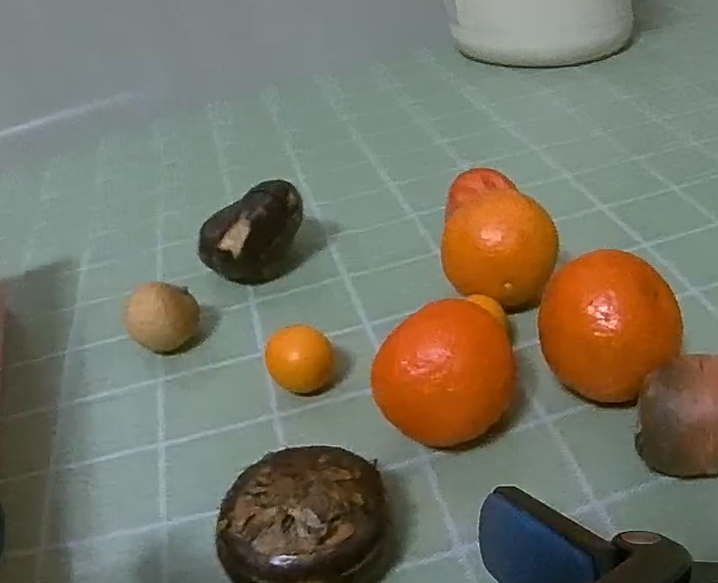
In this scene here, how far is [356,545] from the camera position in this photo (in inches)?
6.15

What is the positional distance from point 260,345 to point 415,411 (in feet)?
0.28

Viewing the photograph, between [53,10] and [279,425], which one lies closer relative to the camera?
[279,425]

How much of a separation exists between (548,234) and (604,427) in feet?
0.22

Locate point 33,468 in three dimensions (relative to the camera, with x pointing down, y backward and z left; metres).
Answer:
(0.058, -0.220, 0.105)

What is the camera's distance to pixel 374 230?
31.3cm

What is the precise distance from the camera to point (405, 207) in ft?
1.07

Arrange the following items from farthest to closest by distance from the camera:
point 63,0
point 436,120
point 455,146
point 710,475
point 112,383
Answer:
point 63,0 > point 436,120 > point 455,146 > point 112,383 > point 710,475

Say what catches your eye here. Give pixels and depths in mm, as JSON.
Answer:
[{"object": "round dark brown wrinkly fruit", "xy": [304, 529], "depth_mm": 155}]

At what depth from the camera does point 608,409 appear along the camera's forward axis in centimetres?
20.4

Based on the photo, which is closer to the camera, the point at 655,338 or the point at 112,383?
the point at 655,338

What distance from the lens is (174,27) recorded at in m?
0.51

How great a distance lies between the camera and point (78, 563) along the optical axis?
0.18 metres

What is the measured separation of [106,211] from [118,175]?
0.153ft

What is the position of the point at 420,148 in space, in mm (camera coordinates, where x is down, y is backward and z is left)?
(-74, -377, -33)

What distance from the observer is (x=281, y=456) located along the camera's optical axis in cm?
17.7

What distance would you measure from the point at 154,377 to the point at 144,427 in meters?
0.03

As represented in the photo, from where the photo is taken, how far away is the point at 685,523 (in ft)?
0.54
